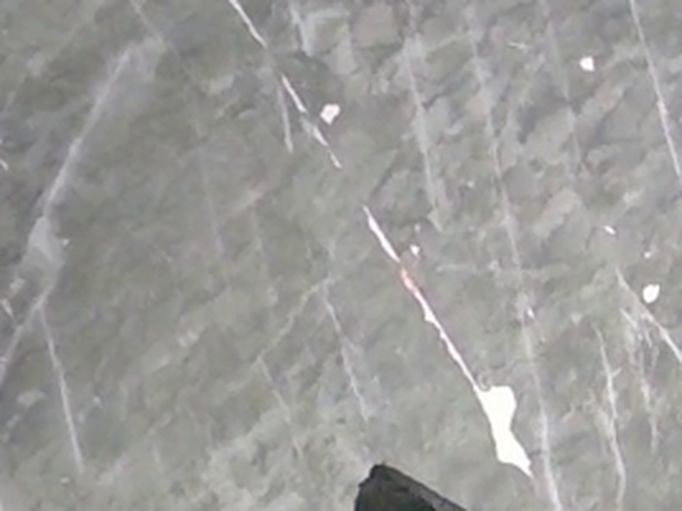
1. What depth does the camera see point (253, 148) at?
0.417 m
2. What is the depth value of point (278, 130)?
0.422 m
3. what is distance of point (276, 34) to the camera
0.433 m
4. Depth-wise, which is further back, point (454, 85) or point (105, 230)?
point (454, 85)
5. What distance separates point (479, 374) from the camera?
0.425 m
